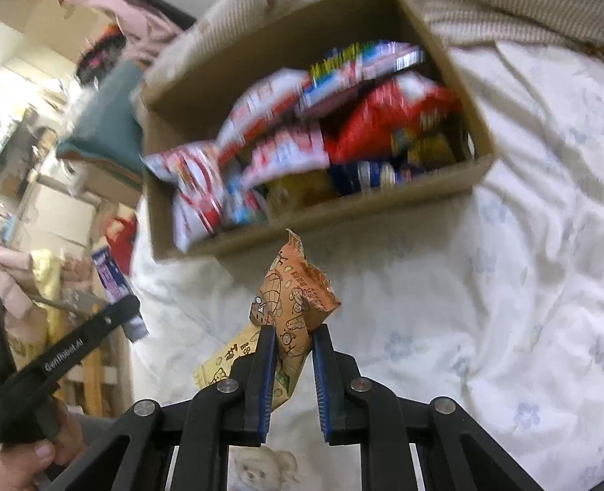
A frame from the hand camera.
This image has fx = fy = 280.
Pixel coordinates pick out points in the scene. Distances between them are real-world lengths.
Report the point-to-point distance between the point at (302, 81) and the point at (385, 155). Roughly is fine. Tell me briefly. Answer: Around 0.09 metres.
Looking at this photo, what's the depth of the point at (302, 81)? Roughly is fine. Tell me briefly. Answer: 0.19 metres.
Work out how far the point at (353, 37) is from the camera's viewpoint. Roughly is fine. Tell me briefly. Answer: Close to 0.22 metres.
Range to the point at (385, 155)? Roughly is fine. Tell me briefly. Answer: Looks like 0.19 metres.
What distance separates the point at (257, 121) from the camera? Roughly is fine. Tell me briefly. Answer: About 0.21 metres.
